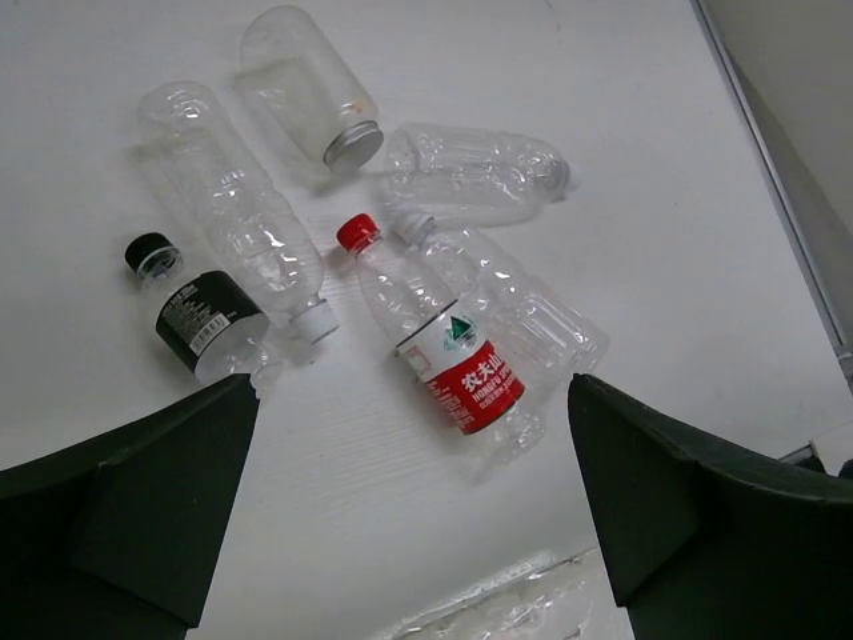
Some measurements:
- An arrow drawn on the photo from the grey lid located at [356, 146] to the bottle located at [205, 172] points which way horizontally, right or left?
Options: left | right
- left
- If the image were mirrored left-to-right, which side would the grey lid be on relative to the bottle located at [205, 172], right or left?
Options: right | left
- left
